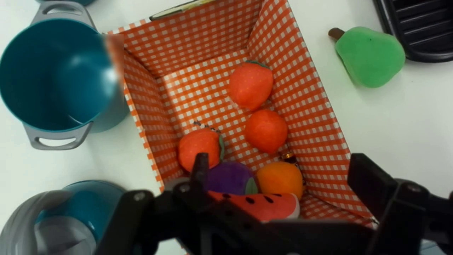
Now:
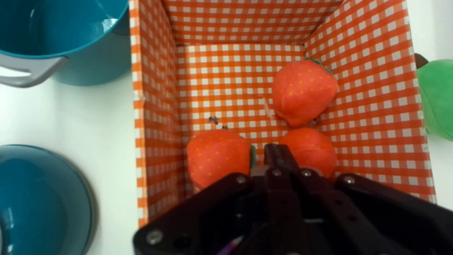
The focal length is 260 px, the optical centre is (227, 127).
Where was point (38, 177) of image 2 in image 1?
[96, 196]
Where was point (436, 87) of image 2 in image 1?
[350, 49]
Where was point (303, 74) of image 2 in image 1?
[245, 75]
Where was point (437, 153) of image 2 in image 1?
[371, 95]
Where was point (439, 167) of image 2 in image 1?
[376, 104]
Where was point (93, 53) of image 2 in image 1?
[104, 109]
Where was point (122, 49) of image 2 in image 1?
[120, 98]
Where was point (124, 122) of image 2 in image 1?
[137, 145]
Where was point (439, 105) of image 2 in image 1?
[355, 62]
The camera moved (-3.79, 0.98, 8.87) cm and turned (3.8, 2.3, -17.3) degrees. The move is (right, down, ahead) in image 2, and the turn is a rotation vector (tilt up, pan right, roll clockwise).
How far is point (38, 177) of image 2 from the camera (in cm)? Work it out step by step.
In image 1: (96, 196)
Lens distortion: small
Corrected for the turn = (96, 196) rotated by (-3.8, -2.3, 17.3) degrees = (63, 171)
Disparity in x = 63 − 38 = 25 px
Pixels from centre = 63 − 227 = -164 px
Depth = (focal length × move right − pixels from centre × move ahead) ÷ disparity = (260 × (-3.79) − (-164) × 8.87) ÷ 25 = (-985.4 − (-1454.68)) ÷ 25 = 469.28 ÷ 25 = 18.8 cm
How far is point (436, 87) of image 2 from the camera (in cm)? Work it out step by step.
In image 1: (350, 49)
Lens distortion: small
Corrected for the turn = (350, 49) rotated by (-3.8, -2.3, 17.3) degrees = (351, 105)
Disparity in x = 351 − 436 = -85 px
Pixels from centre = 351 − 227 = 124 px
Depth = (focal length × move right − pixels from centre × move ahead) ÷ disparity = (260 × (-3.79) − 124 × 8.87) ÷ (-85) = (-985.4 − 1099.88) ÷ (-85) = -2085.28 ÷ (-85) = 24.5 cm
